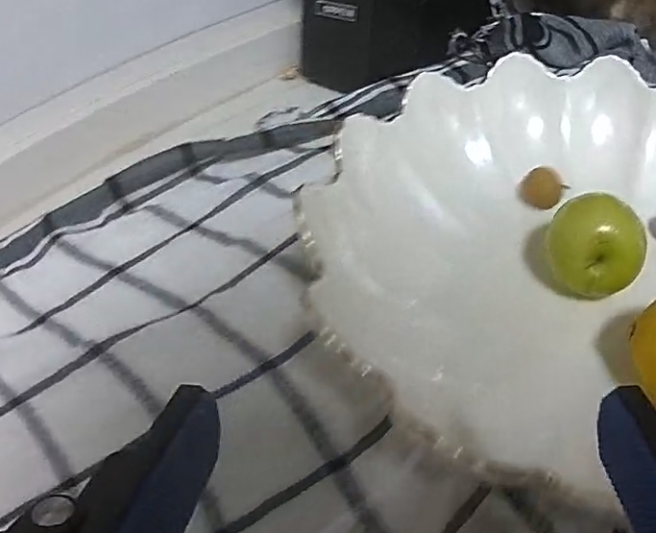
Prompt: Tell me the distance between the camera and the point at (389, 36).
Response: 0.421 meters

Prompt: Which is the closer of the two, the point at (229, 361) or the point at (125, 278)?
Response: The point at (229, 361)

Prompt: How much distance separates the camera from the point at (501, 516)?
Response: 0.201 meters

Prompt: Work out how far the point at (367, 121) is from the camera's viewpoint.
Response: 0.294 meters

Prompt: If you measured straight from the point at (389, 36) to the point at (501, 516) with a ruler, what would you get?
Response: 0.347 meters

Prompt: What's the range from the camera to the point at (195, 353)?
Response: 0.283 meters

